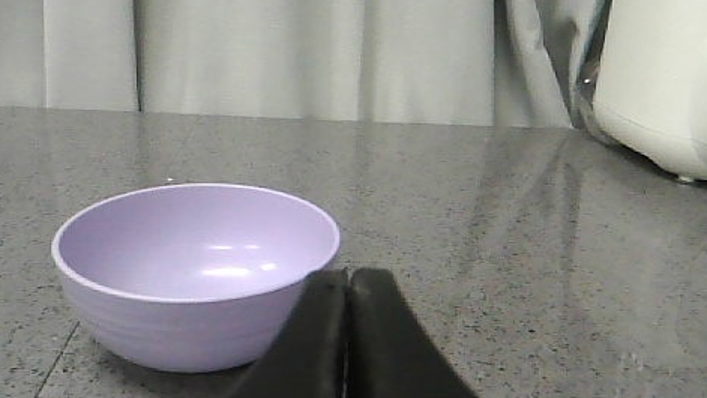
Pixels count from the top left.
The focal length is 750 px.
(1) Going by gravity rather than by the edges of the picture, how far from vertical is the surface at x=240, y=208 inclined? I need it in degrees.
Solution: around 24 degrees
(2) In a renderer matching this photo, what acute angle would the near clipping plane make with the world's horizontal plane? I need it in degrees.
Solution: around 69 degrees
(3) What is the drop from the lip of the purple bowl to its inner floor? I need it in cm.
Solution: around 4 cm
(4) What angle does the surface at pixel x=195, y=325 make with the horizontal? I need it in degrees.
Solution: around 75 degrees
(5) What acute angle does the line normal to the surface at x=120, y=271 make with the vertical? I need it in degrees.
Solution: around 51 degrees
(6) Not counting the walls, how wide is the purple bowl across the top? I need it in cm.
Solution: around 12 cm
